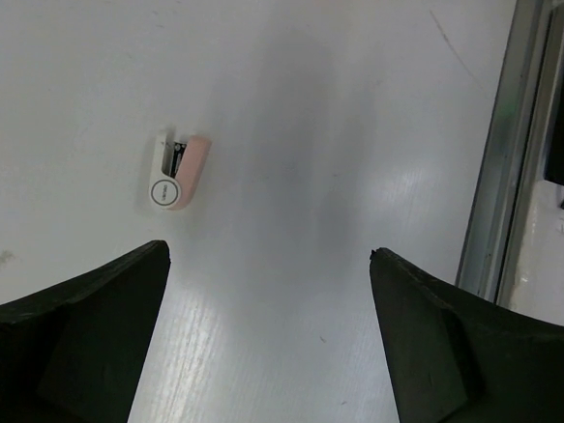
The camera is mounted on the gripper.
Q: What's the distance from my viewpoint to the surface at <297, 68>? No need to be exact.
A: about 35cm
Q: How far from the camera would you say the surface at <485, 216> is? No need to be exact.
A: about 36cm
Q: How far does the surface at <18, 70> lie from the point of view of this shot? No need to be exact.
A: about 32cm
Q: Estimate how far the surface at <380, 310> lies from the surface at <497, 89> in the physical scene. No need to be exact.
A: about 34cm
